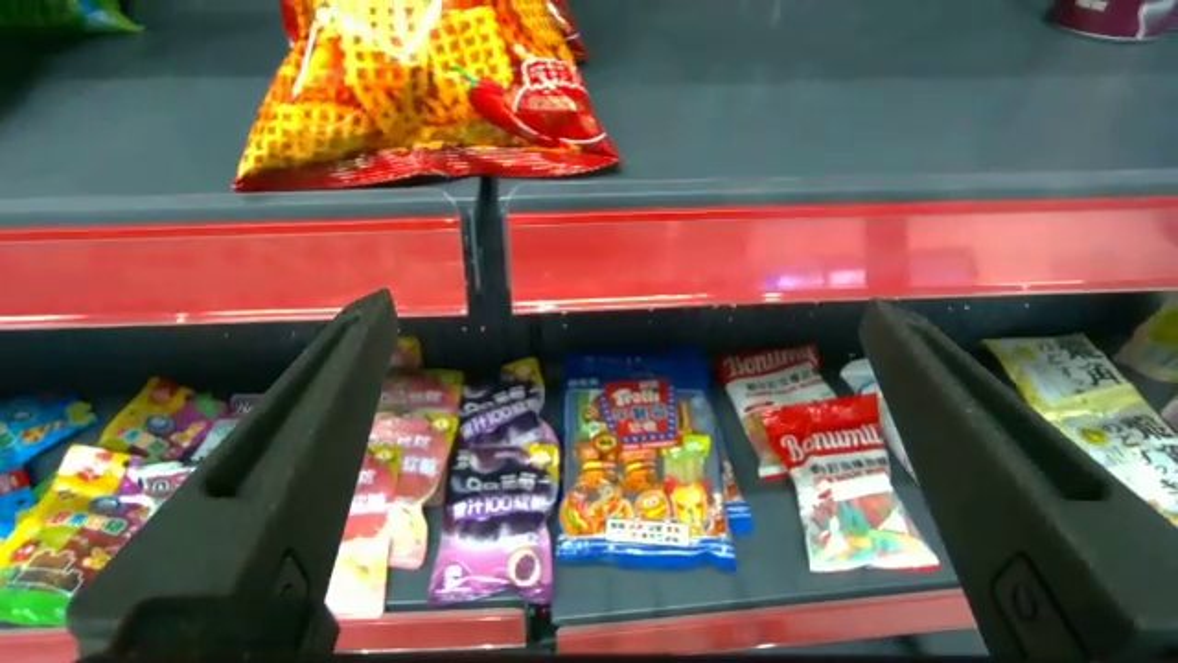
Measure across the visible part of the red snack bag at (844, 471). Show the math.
Physical span ~ 14.5 cm
Opposite edges: (822, 402), (874, 565)
Span in pixels = sqrt((874 - 822)**2 + (565 - 402)**2) = 171 px
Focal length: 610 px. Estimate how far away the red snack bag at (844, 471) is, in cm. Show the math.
Distance from the camera = focal length * physical span / span in pixels = 610 * 14.5 / 171 = 51.7 cm
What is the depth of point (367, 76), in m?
0.202
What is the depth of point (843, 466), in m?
0.523
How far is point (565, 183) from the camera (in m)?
0.227
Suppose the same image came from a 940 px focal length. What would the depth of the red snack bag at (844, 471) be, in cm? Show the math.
Distance from the camera = focal length * physical span / span in pixels = 940 * 14.5 / 171 = 79.7 cm
